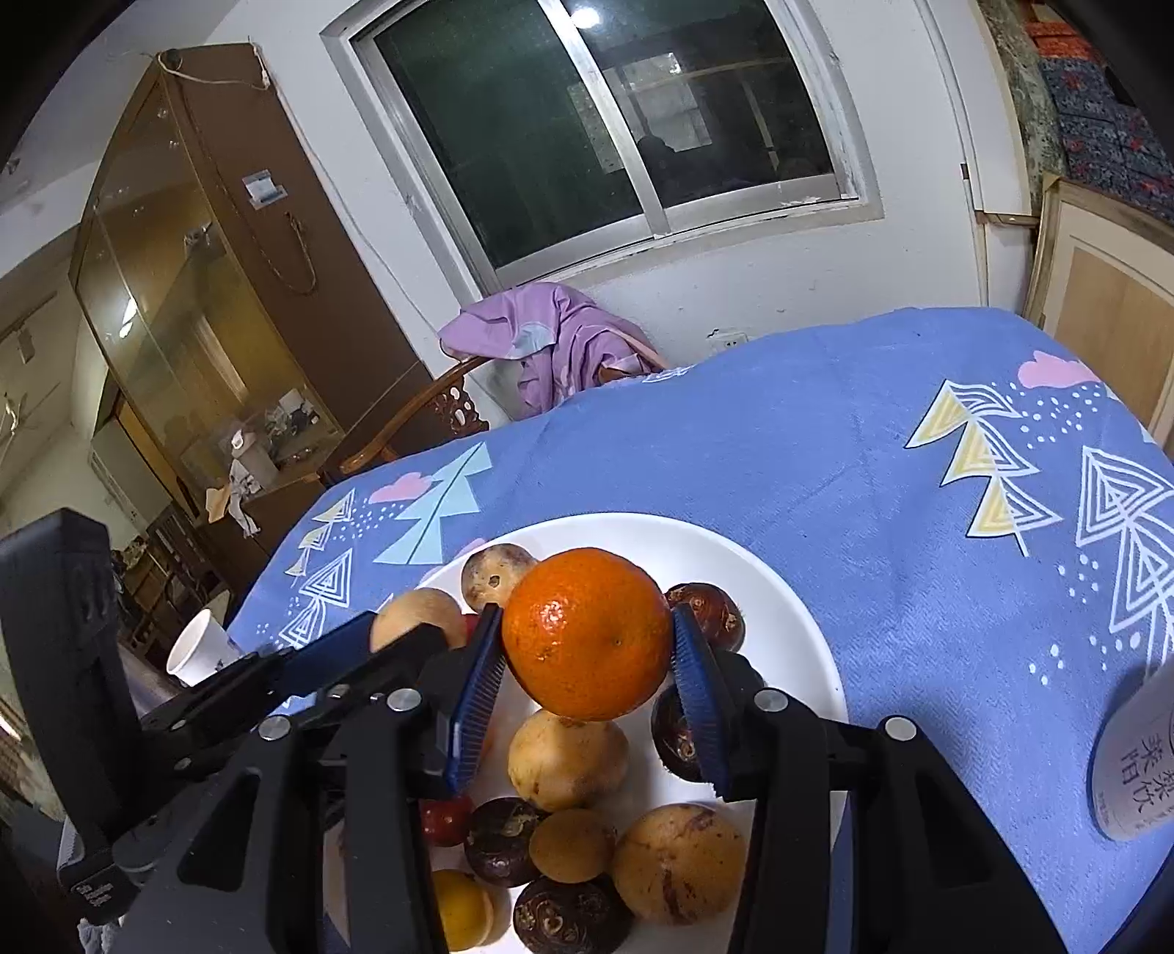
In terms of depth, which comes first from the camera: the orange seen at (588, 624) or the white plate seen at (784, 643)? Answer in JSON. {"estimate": "orange"}
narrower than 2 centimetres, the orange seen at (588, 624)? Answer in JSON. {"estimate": false}
